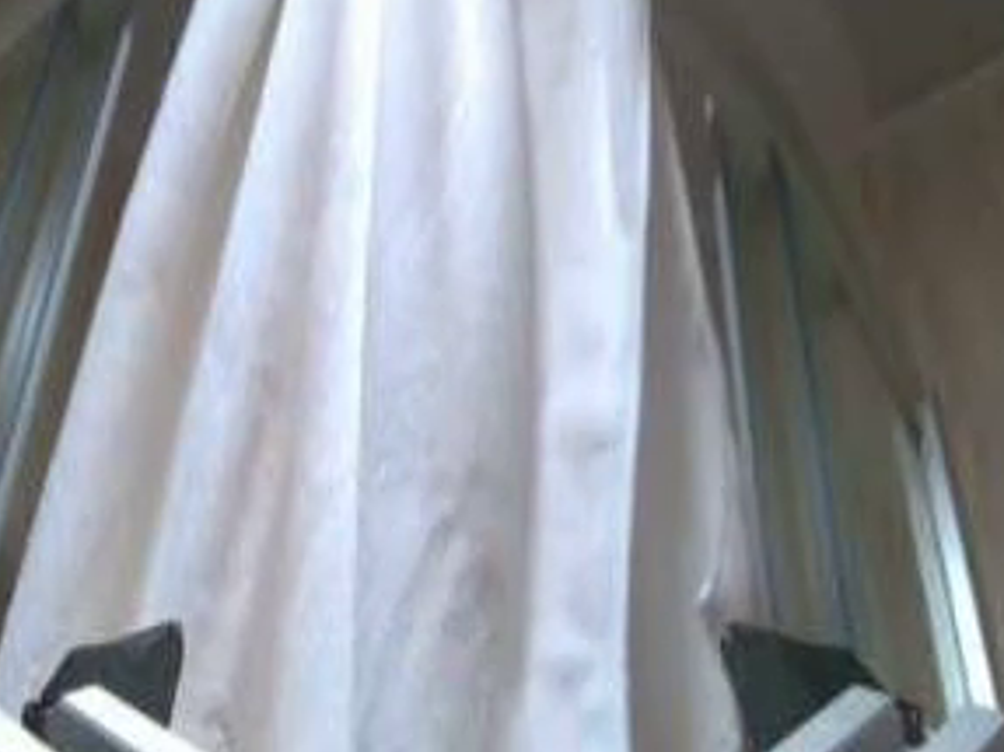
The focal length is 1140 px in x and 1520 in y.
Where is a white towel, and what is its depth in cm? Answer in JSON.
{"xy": [397, 435], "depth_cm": 57.9}
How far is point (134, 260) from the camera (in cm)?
62.4
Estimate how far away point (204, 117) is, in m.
0.707
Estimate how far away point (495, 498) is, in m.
0.580
